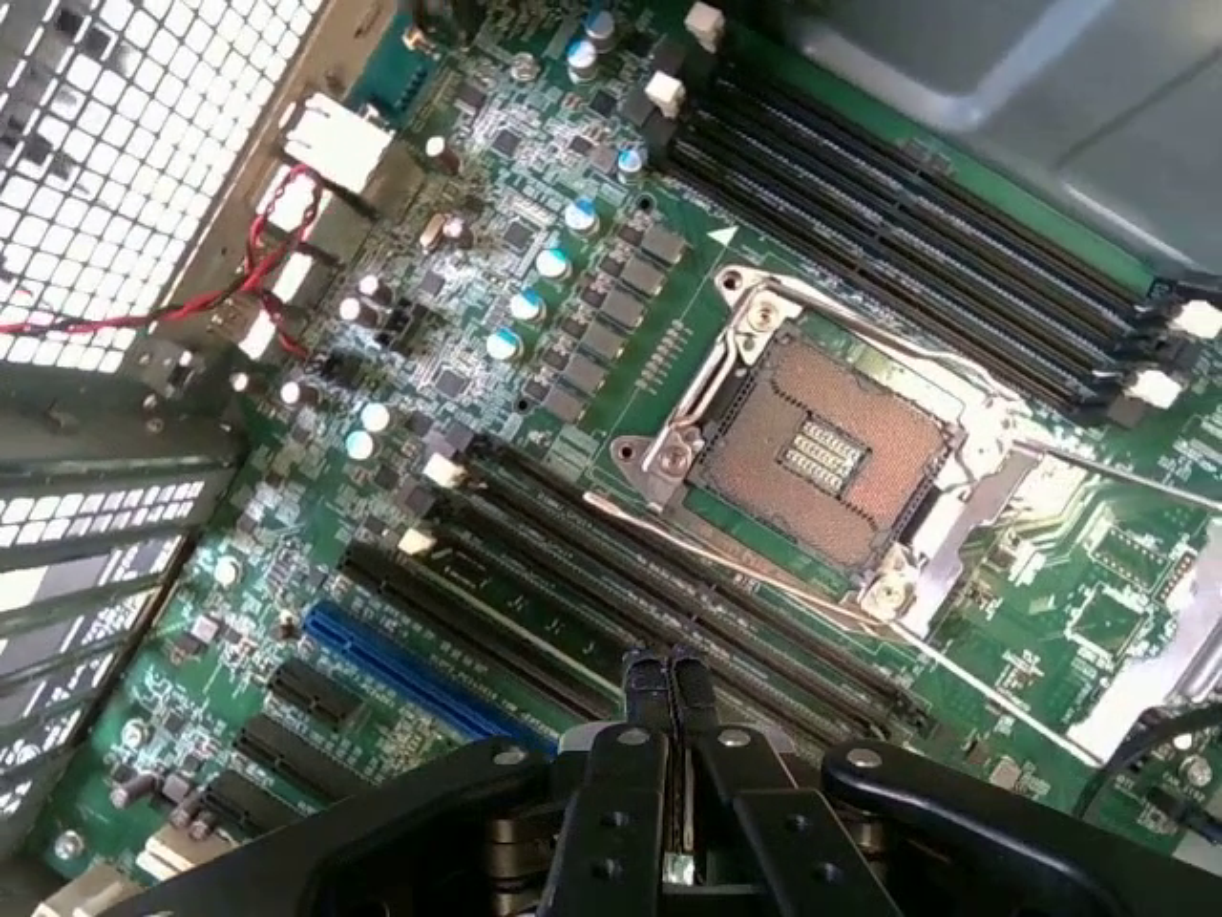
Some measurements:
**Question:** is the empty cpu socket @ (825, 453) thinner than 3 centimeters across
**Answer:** No.

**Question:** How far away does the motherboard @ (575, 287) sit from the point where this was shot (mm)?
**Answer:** 214 millimeters.

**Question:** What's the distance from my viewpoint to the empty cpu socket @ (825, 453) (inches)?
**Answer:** 8.3 inches.

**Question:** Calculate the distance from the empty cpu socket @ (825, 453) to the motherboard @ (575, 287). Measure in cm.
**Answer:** 8.5 centimeters.

